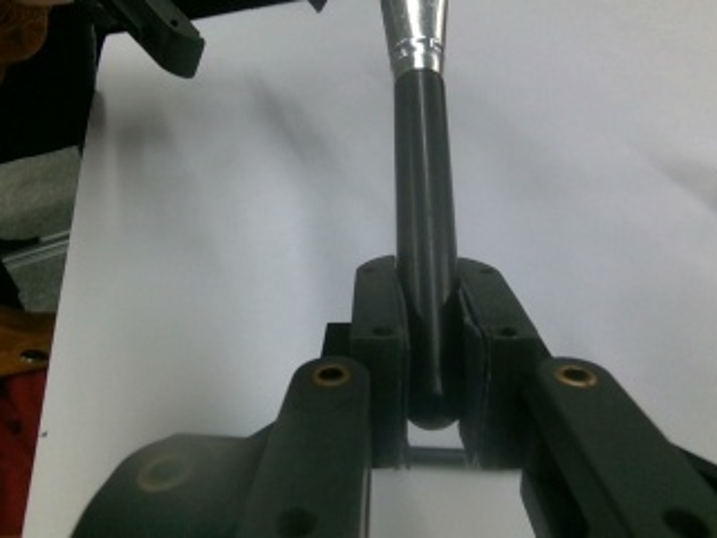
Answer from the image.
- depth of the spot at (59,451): 17.8 cm
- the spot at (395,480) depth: 15.6 cm
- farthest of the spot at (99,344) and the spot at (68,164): the spot at (68,164)
